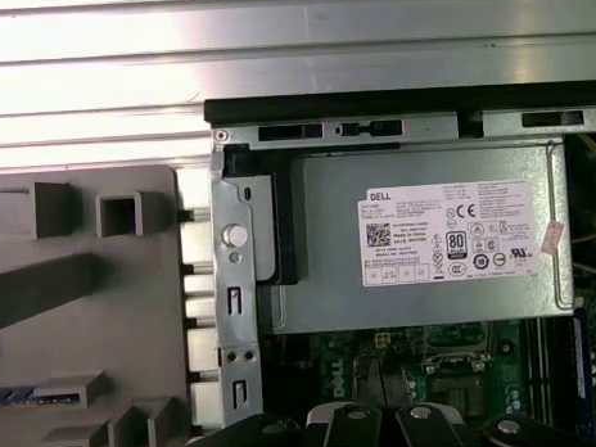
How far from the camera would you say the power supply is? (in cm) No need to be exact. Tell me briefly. Roughly 22 cm.
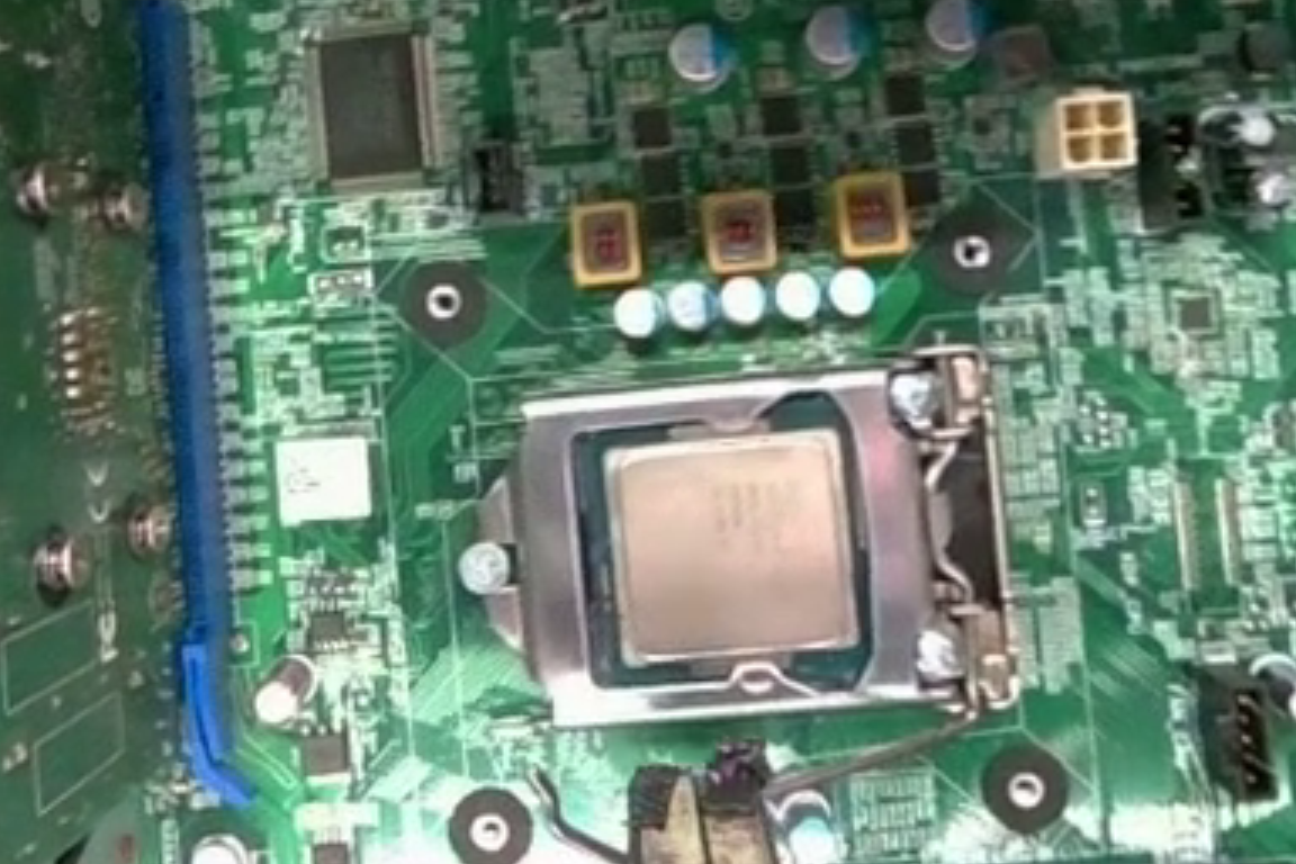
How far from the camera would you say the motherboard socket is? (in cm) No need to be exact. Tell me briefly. Roughly 18 cm.
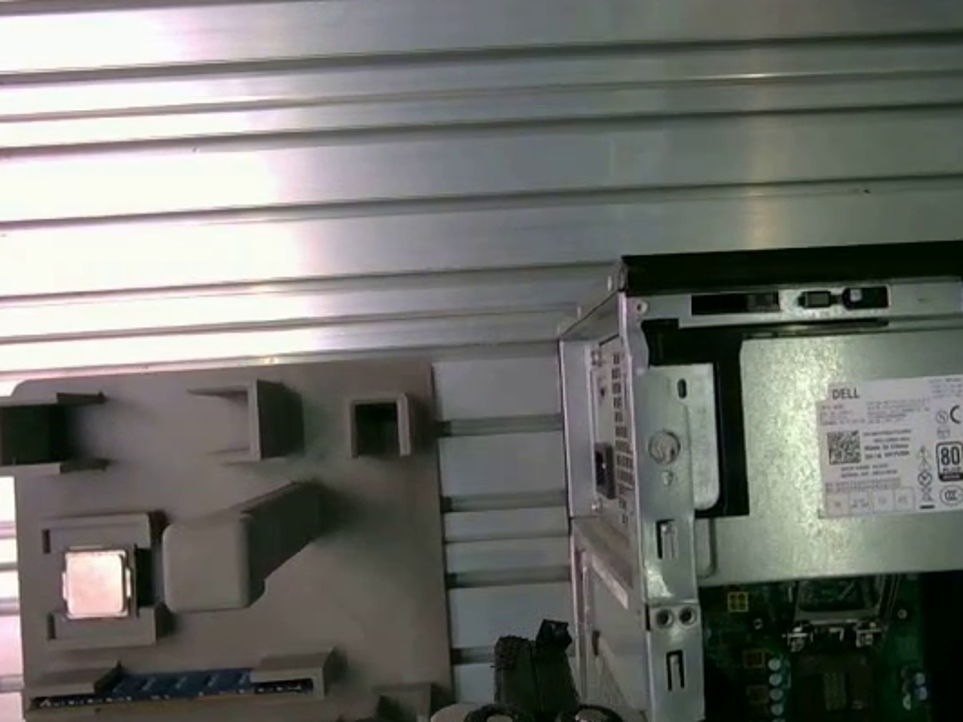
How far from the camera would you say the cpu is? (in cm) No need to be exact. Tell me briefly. Roughly 36 cm.
